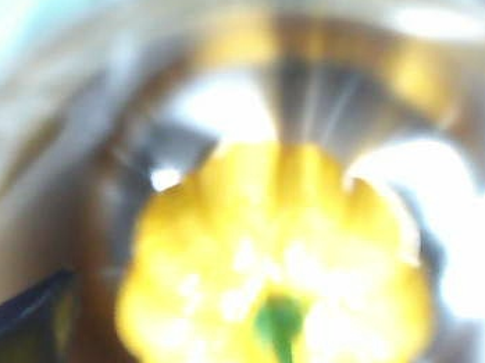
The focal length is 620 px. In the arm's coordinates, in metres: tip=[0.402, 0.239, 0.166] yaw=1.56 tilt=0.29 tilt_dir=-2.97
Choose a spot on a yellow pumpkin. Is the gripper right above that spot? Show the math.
Yellow pumpkin: pixel (277, 292)
Spot straight below the gripper: (303, 254)
Gap right in the image ≈ -0.006 m
Gap up in the image ≈ -0.010 m
Image right, in the arm's axes = (cos(yaw), sin(yaw)) = (cos(1.56), sin(1.56)) = (0.011, 1.000)
Image up, in the arm's axes = (-sin(yaw), cos(yaw)) = (-1.000, 0.011)
Move = gap right * image right + gap up * image up = -0.006 * (0.011, 1.000) + (-0.010) * (-1.000, 0.011) = (0.010, -0.006) m
Target = tip + move = (0.402, 0.239) + (0.010, -0.006) = (0.412, 0.233) m
Distance to move = sqrt(0.010^2 + (-0.006)^2) = 0.012 m
Lined up (within 0.02 m)? 0.012 < 0.02, so yes
